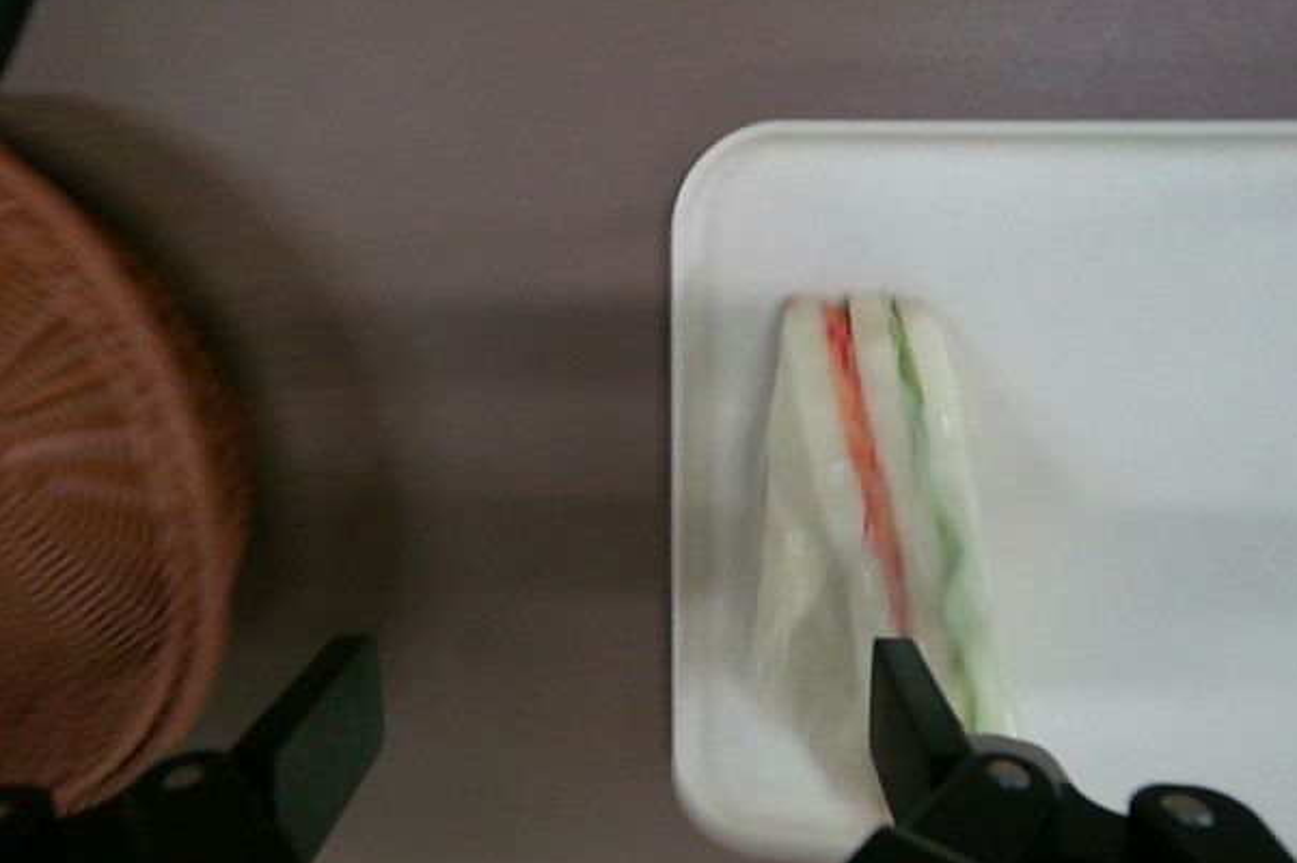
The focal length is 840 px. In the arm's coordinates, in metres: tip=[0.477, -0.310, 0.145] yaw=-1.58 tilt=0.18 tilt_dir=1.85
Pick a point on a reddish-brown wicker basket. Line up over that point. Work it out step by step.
Reddish-brown wicker basket: at (96, 542)
Going straight down, the gripper lands at: (724, 445)
Gap right in the picture ≈ -0.255 m
Gap up in the picture ≈ -0.047 m
Picture right, in the arm's axes = (cos(yaw), sin(yaw)) = (cos(-1.58), sin(-1.58)) = (-0.009, -1.000)
Picture up, in the arm's axes = (-sin(yaw), cos(yaw)) = (1.000, -0.009)
Move = gap right × picture right + gap up × picture up = -0.255 × (-0.009, -1.000) + (-0.047) × (1.000, -0.009) = (-0.045, 0.255) m
New position = tip + move = (0.477, -0.310) + (-0.045, 0.255) = (0.432, -0.055) m
Length of the move = √((-0.045)² + 0.255²) = 0.259 m
Lined up already (within 0.02 m)? 0.259 ≥ 0.02, so no
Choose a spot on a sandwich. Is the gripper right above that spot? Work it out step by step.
Sandwich: at (872, 499)
Going straight down, the gripper lands at: (724, 445)
Gap right in the picture ≈ 0.050 m
Gap up in the picture ≈ -0.005 m
Picture right, in the arm's axes = (cos(yaw), sin(yaw)) = (cos(-1.58), sin(-1.58)) = (-0.009, -1.000)
Picture up, in the arm's axes = (-sin(yaw), cos(yaw)) = (1.000, -0.009)
Move = gap right × picture right + gap up × picture up = 0.050 × (-0.009, -1.000) + (-0.005) × (1.000, -0.009) = (-0.005, -0.050) m
New position = tip + move = (0.477, -0.310) + (-0.005, -0.050) = (0.472, -0.360) m
Length of the move = √((-0.005)² + (-0.050)²) = 0.050 m
Lined up (within 0.02 m)? 0.050 ≥ 0.02, so no
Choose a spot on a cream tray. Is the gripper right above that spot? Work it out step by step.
Cream tray: at (1164, 283)
Going straight down, the gripper lands at: (724, 445)
Gap right in the picture ≈ 0.138 m
Gap up in the picture ≈ 0.058 m
Picture right, in the arm's axes = (cos(yaw), sin(yaw)) = (cos(-1.58), sin(-1.58)) = (-0.009, -1.000)
Picture up, in the arm's axes = (-sin(yaw), cos(yaw)) = (1.000, -0.009)
Move = gap right × picture right + gap up × picture up = 0.138 × (-0.009, -1.000) + 0.058 × (1.000, -0.009) = (0.057, -0.139) m
New position = tip + move = (0.477, -0.310) + (0.057, -0.139) = (0.534, -0.449) m
Length of the move = √(0.057² + (-0.139)²) = 0.150 m
Lined up (within 0.02 m)? 0.150 ≥ 0.02, so no
